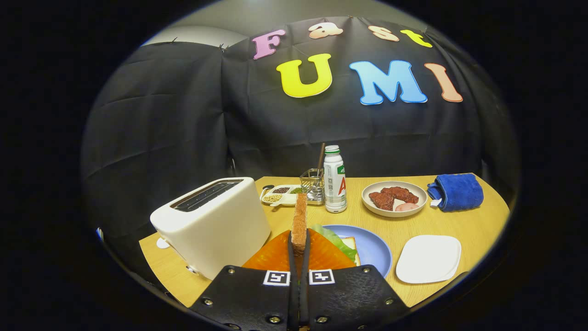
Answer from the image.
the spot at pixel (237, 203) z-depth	9.1 inches
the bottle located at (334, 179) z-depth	14.5 inches
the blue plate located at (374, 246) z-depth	8.5 inches
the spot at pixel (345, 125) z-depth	25.9 inches
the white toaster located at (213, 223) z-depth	6.9 inches
